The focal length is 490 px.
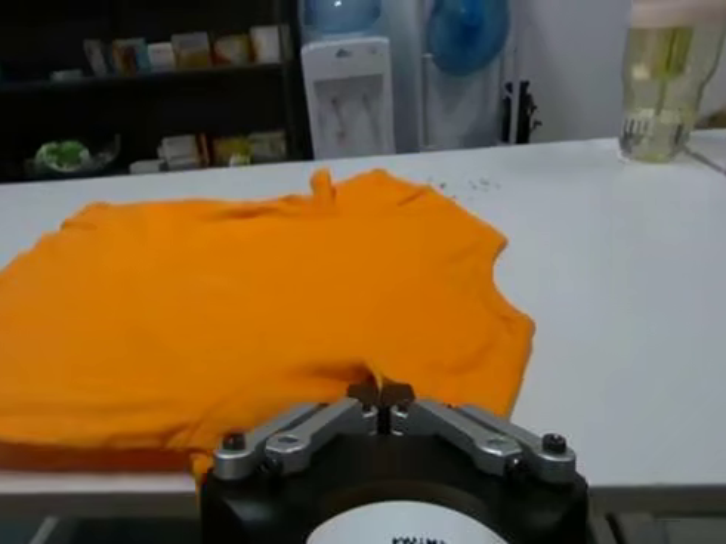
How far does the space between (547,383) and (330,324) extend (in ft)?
0.54

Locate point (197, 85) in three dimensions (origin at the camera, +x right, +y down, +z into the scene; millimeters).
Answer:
(-689, -777, 1996)

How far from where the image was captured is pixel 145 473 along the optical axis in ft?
0.94

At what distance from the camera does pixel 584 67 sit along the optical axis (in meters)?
1.94

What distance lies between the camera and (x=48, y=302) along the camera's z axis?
44.9 centimetres

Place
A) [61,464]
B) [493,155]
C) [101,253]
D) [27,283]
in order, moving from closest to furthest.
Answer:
[61,464] → [27,283] → [101,253] → [493,155]

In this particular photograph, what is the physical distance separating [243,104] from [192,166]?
1.104 ft

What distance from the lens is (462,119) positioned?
2062 mm

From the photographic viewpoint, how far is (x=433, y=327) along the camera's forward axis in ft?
1.22

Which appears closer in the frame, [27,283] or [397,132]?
[27,283]

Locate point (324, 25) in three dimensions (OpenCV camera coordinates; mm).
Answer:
(-133, -846, 1660)

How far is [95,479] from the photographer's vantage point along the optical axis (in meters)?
0.28

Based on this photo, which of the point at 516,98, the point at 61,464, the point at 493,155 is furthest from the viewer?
the point at 516,98

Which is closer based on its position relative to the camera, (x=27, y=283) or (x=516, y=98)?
(x=27, y=283)

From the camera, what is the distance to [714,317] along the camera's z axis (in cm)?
36.1

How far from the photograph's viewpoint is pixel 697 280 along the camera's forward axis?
0.41 m

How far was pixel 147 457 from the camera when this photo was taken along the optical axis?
28.5cm

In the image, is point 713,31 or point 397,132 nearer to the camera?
point 713,31

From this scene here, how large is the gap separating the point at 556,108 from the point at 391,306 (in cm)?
193.5

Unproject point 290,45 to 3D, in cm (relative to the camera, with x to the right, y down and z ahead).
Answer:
(-27.4, -85.5, 181.7)

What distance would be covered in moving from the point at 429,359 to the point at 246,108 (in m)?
1.94

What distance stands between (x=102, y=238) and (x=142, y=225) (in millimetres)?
49

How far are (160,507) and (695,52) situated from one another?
27.45 inches
